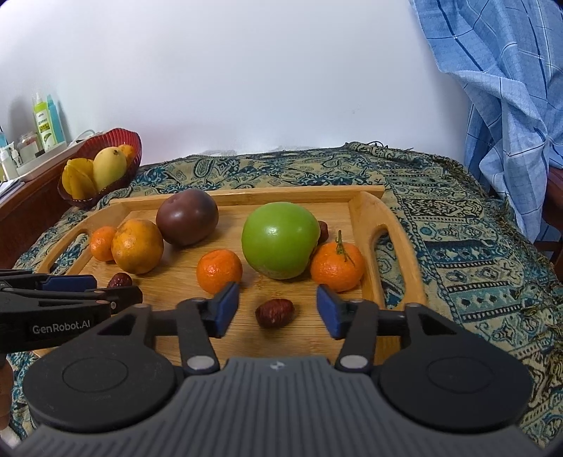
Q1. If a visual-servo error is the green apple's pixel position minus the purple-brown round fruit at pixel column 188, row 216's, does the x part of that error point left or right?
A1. right

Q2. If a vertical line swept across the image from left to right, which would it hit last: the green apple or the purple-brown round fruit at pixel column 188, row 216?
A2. the green apple

